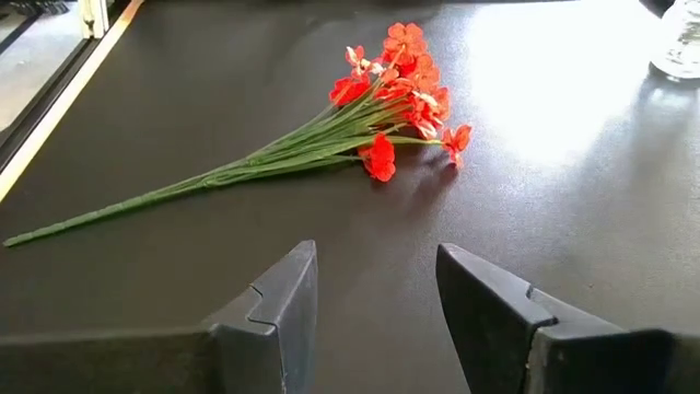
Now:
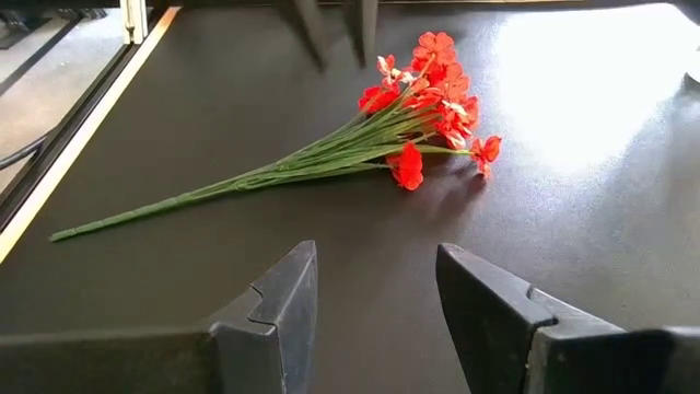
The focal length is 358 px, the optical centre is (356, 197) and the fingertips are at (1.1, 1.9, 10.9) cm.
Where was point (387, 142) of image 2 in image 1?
[359, 134]
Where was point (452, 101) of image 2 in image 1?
[422, 91]
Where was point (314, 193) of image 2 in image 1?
[286, 187]
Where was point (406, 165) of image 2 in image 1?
[378, 157]
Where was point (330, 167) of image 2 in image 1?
[302, 161]
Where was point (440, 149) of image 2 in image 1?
[411, 139]
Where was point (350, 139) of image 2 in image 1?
[321, 132]
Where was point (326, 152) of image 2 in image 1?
[297, 145]
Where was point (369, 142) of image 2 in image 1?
[340, 134]
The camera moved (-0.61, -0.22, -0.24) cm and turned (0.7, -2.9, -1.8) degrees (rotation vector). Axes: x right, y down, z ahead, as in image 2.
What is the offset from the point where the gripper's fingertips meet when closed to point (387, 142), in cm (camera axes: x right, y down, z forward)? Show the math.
Match in image 1: (359, 134)
Lens distortion: small
Corrected for the turn = (359, 134) rotated by (-0.7, 2.9, 1.8) degrees = (379, 139)
Parallax in x = 379 - 387 = -8 px, too small to triangulate
Depth: about 27.1 cm
Right of the camera = (x - centre x) * depth / focal length = (387 - 356) * 27.1 / 358 = 2.3 cm
Down from the camera = (y - centre y) * depth / focal length = (142 - 197) * 27.1 / 358 = -4.2 cm
From the fingertips = (right, down, depth) - fingertips = (2.3, -4.2, 27.1) - (1.1, 1.9, 10.9) = (1.2, -6.1, 16.2) cm
Between the fingers? no
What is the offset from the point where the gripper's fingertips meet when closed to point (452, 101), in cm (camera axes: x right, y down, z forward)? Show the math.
Match in image 1: (422, 91)
Lens distortion: small
Corrected for the turn = (422, 91) rotated by (-0.7, 2.9, 1.8) degrees = (444, 97)
Parallax in x = 444 - 452 = -8 px, too small to triangulate
Depth: about 25.6 cm
Right of the camera = (x - centre x) * depth / focal length = (452 - 356) * 25.6 / 358 = 6.9 cm
Down from the camera = (y - centre y) * depth / focal length = (101 - 197) * 25.6 / 358 = -6.9 cm
From the fingertips = (right, down, depth) - fingertips = (6.9, -6.9, 25.6) - (1.1, 1.9, 10.9) = (5.8, -8.8, 14.7) cm
Between the fingers? no
